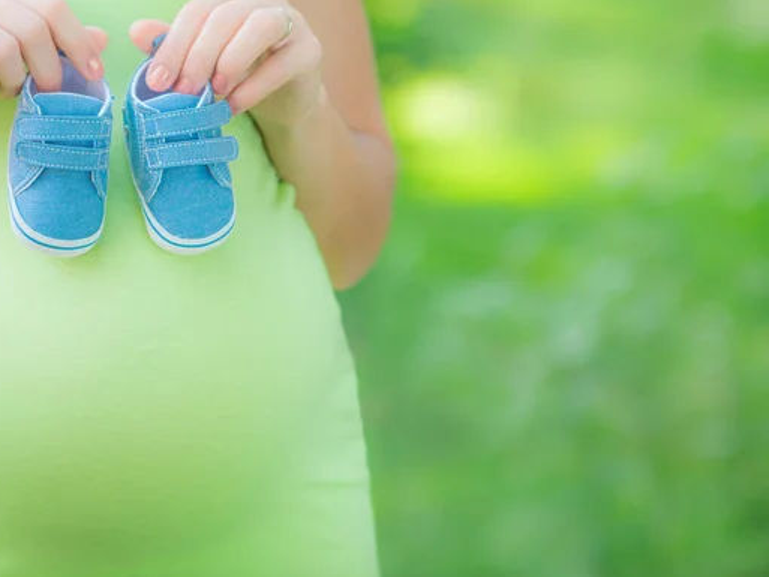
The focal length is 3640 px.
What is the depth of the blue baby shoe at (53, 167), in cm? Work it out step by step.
Edges: (66, 57), (51, 252)
Real size across the view ≈ 9.5 cm
Size in the image = √((66 - 51)² + (252 - 57)²) = 196 px
Depth = focal length · real size / size in the image = 3640 · 9.5 / 196 = 176.4 cm
